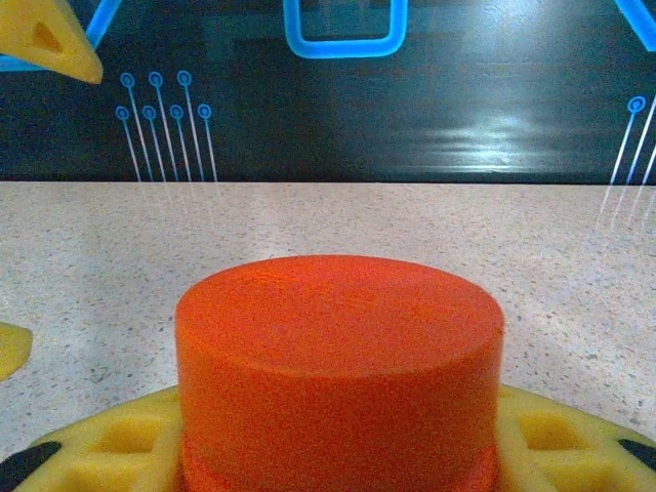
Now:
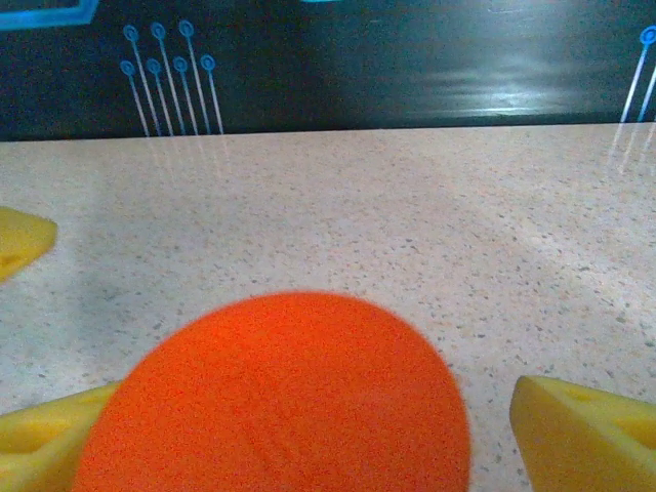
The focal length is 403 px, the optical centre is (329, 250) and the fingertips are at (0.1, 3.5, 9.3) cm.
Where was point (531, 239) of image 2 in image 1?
[536, 319]
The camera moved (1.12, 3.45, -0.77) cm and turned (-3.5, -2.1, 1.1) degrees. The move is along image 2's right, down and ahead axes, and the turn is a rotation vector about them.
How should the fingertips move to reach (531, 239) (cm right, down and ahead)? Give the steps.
Match in image 1: (536, 319)
Lens distortion: small
With the camera's turn undone = (536, 319) rotated by (3.5, 2.1, -1.1) degrees = (554, 291)
Shift in y = 291 - 239 = 52 px
Pixels from centre = 291 - 250 = 41 px
Depth = (focal length * move down - pixels from centre * move ahead) / shift = (403 * 3.45 - 41 * (-0.77)) / 52 = (1390.35 - (-31.57)) / 52 = 1421.92 / 52 = 27.3 cm
Right of the camera = (x - centre x) * depth / focal length = (531 - 329) * 27.3 / 403 = 13.7 cm
Down from the camera = (y - centre y) * depth / focal length = (239 - 250) * 27.3 / 403 = -0.7 cm
From the fingertips = (right, down, depth) - fingertips = (13.7, -0.7, 27.3) - (0.1, 3.5, 9.3) = (13.6, -4.2, 18.0) cm
Between the fingers? no
